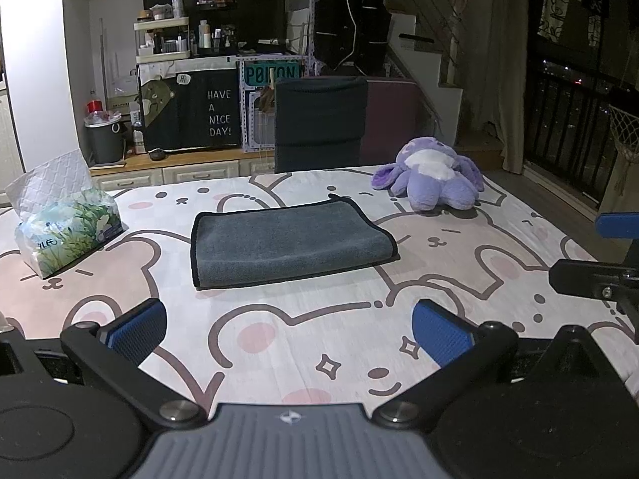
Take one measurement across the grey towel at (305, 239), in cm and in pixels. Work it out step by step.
True span ≈ 30.6 cm
Opposite edges: (190, 254), (382, 229)
Span in the image = √((382 - 190)² + (254 - 229)²) = 194 px
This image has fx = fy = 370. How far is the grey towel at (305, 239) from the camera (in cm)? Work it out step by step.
Distance = focal length · true span / span in the image = 370 · 30.6 / 194 = 58.4 cm
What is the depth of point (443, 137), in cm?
262.3
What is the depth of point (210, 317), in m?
0.453
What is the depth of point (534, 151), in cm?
273.6
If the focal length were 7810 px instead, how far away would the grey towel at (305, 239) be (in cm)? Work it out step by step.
Distance = focal length · true span / span in the image = 7810 · 30.6 / 194 = 1231.9 cm
